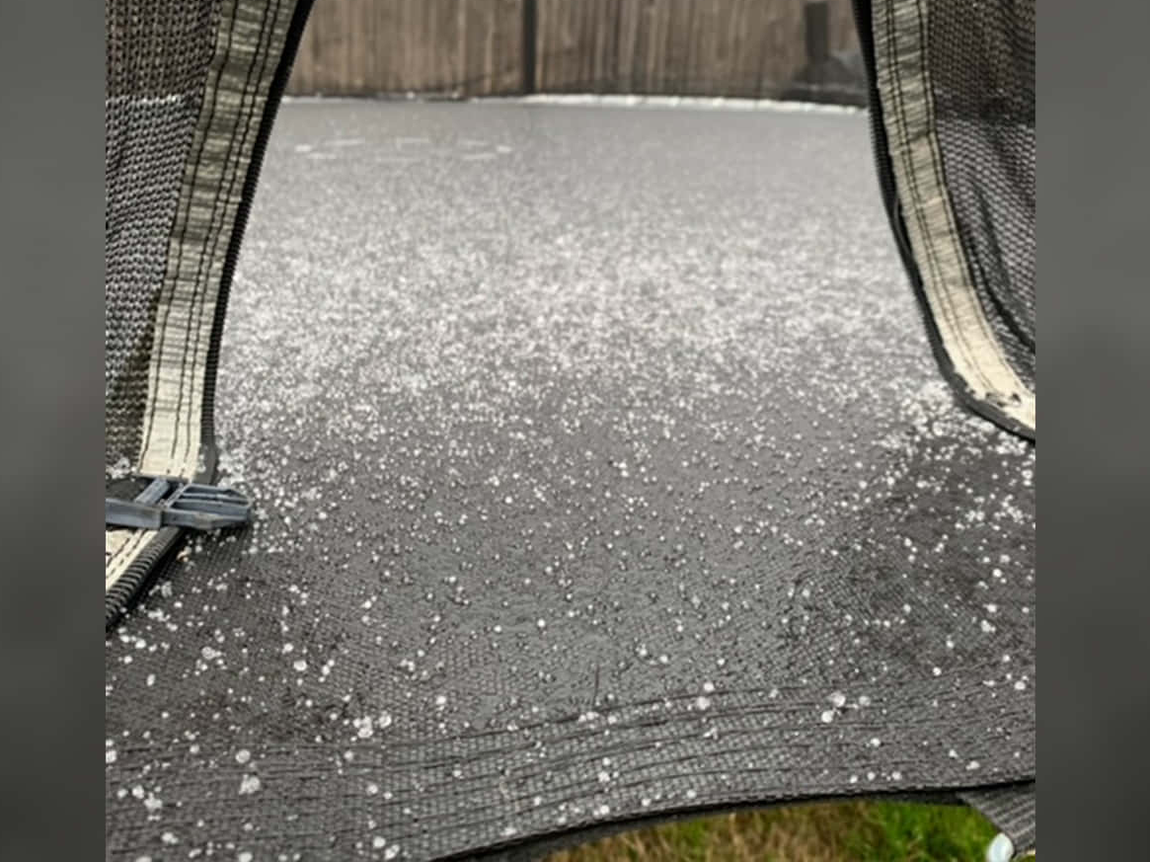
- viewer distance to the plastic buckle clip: 725 mm
